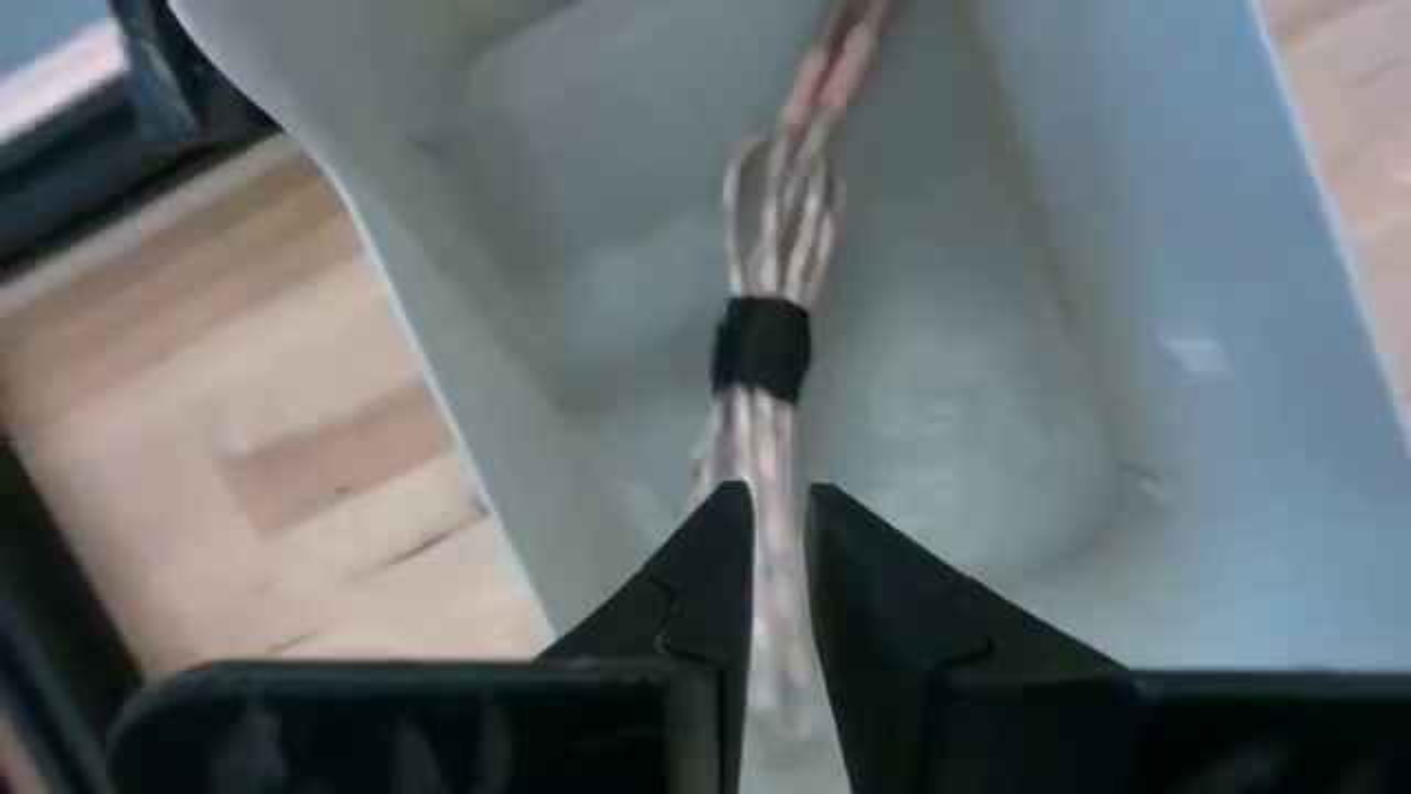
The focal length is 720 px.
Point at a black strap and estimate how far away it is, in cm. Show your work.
Position in the image: (761, 360)
Endpoints: (757, 388), (770, 299)
Span in pixels = sqrt((770 - 757)^2 + (388 - 299)^2) = 90 px
Real span: about 2.2 cm
Distance from the camera = focal length * real span / span in pixels = 720 * 2.2 / 90 = 17.6 cm
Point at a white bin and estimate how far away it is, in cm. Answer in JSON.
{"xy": [1099, 406], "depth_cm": 18.3}
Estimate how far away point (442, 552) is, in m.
0.198
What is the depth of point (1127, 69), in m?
0.123
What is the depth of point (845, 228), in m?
0.184
